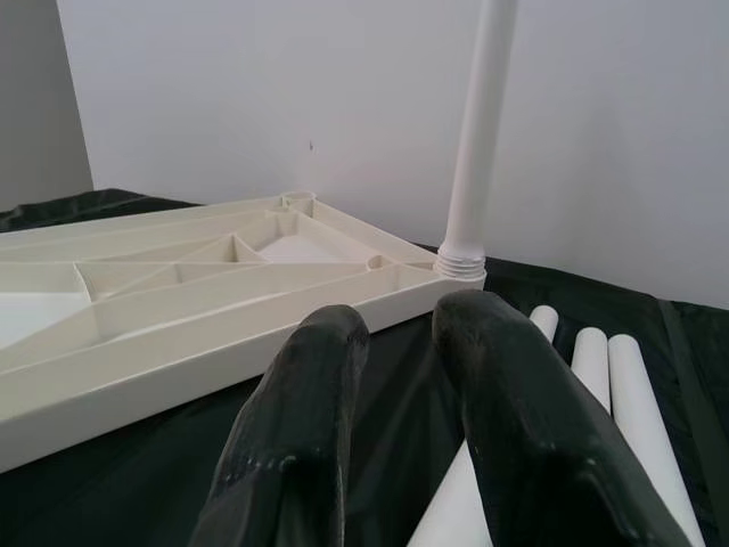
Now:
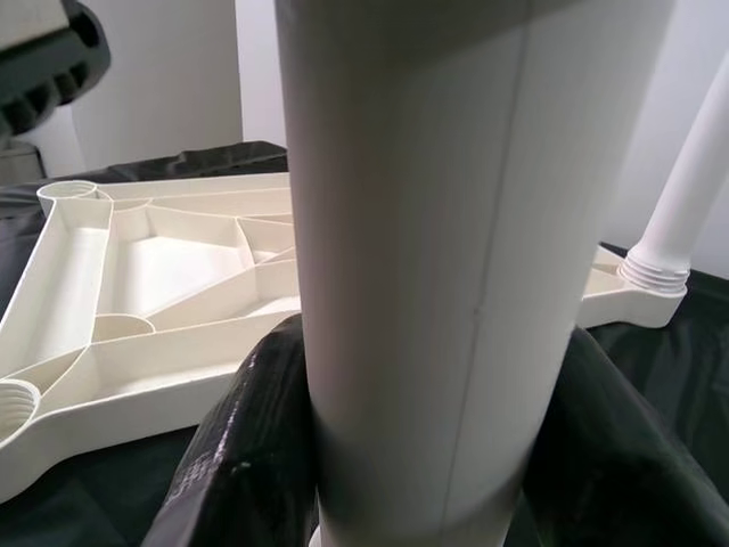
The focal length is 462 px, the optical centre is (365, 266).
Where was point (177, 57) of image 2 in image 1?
[4, 109]
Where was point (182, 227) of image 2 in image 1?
[14, 278]
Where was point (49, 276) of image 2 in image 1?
out of view
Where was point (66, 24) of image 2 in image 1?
out of view
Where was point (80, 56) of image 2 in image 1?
out of view
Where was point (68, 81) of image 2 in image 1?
out of view
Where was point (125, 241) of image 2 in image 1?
out of view
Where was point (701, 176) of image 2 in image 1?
[473, 180]
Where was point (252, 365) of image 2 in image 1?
on the gripper
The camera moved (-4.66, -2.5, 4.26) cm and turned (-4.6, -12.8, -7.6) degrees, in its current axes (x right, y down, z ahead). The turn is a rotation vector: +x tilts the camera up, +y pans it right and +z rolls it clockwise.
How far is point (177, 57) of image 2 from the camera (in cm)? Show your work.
Match in image 1: (4, 109)
Lens distortion: small
Without the rotation = (4, 109) rotated by (4.6, 12.8, 7.6) degrees = (162, 54)
Disparity in x = 162 - 177 = -15 px
Pixels from centre = 162 - 365 = -203 px
Depth = (focal length * move right - pixels from centre * move ahead) / disparity = (462 * (-4.66) - (-203) * 4.26) / (-15) = (-2152.92 - (-864.78)) / (-15) = -1288.14 / (-15) = 85.9 cm
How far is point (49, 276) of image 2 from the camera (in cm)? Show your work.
Match in image 1: out of view, so can't triangulate
Estimated depth ~ 37.9 cm
